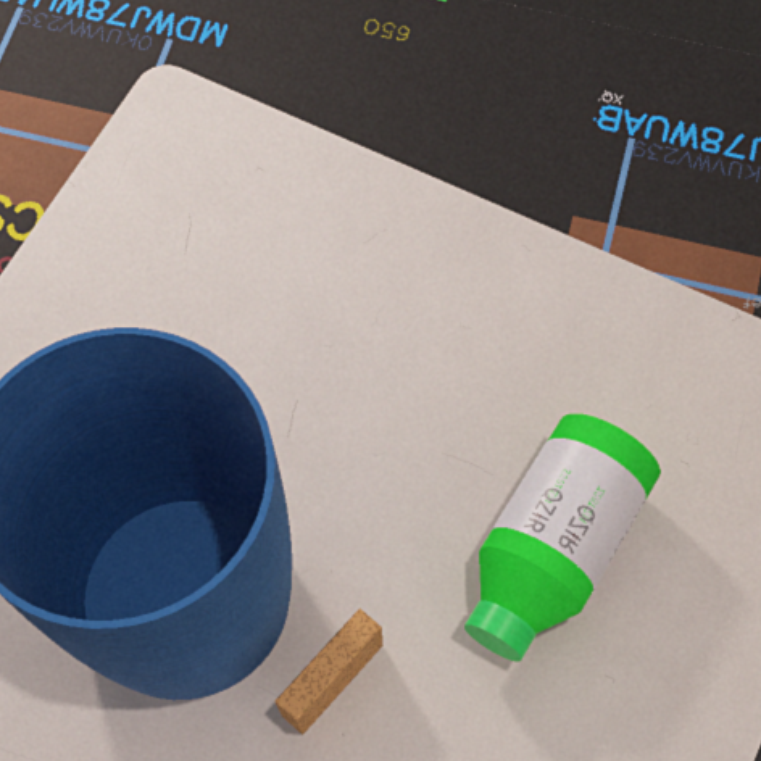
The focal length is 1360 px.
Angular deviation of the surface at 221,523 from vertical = 90 degrees
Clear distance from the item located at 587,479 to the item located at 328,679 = 3.7 cm
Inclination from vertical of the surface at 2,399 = 2 degrees
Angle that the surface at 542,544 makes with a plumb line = 87 degrees
